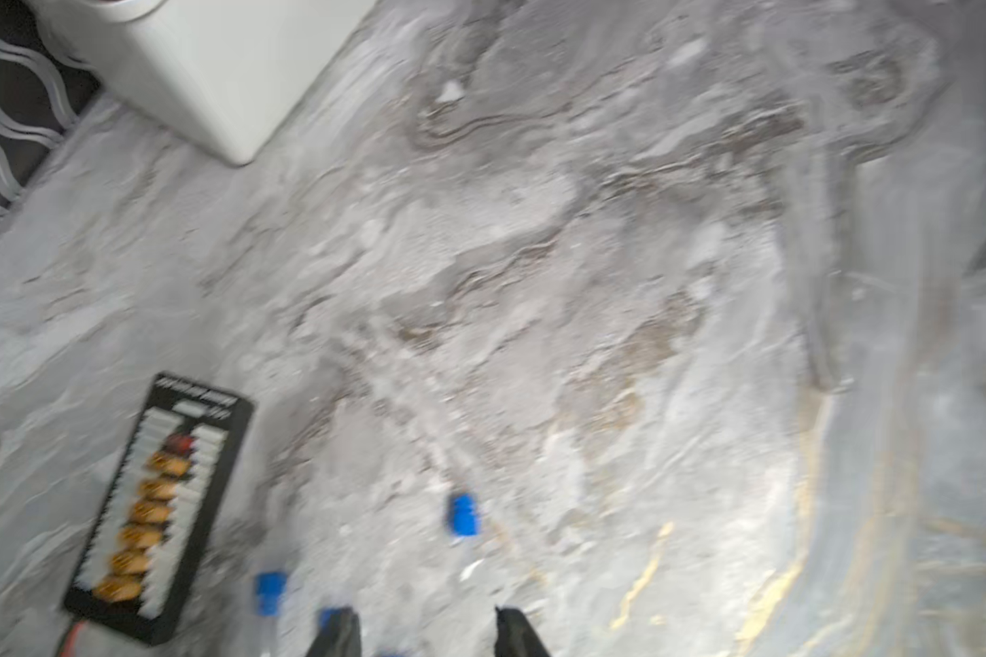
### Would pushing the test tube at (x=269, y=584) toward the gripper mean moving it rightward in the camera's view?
yes

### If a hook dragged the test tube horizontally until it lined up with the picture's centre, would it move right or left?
right

